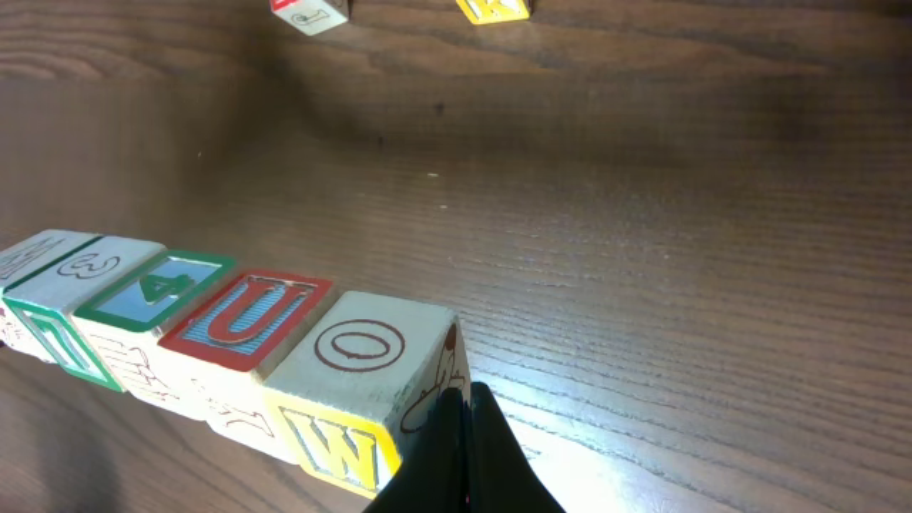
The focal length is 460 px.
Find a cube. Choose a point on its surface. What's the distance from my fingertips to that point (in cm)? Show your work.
Where the fingertips would meet: at (450, 424), depth: about 9.5 cm
Cube: at (238, 335), depth: about 10.0 cm
Ahead = object depth - fingertip depth = 10.0 - 9.5 = 0.5 cm
Right of the fingertips: about -4.6 cm
Down from the fingertips: about -1.7 cm
Straight-line distance = sqrt(ahead^2 + right^2 + down^2) = sqrt(0.5^2 + (-4.6)^2 + (-1.7)^2) = 4.9 cm
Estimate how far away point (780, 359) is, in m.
0.180
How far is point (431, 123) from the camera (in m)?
0.240
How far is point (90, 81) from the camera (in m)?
0.351
